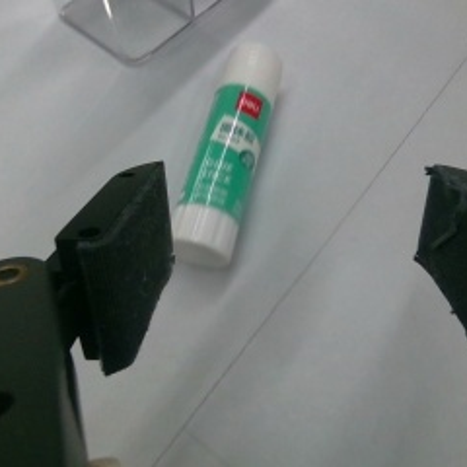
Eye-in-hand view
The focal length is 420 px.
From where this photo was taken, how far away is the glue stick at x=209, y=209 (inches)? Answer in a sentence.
The glue stick at x=209, y=209 appears at a camera distance of 5.9in.
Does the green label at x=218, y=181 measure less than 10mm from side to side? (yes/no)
no
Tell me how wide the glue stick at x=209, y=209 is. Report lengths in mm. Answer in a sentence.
The glue stick at x=209, y=209 measures 23mm across.
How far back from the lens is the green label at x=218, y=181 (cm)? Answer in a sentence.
The green label at x=218, y=181 is at a depth of 15.3cm.
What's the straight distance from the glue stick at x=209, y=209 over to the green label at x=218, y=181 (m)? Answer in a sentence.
The Euclidean distance from the glue stick at x=209, y=209 to the green label at x=218, y=181 measures 0.012m.
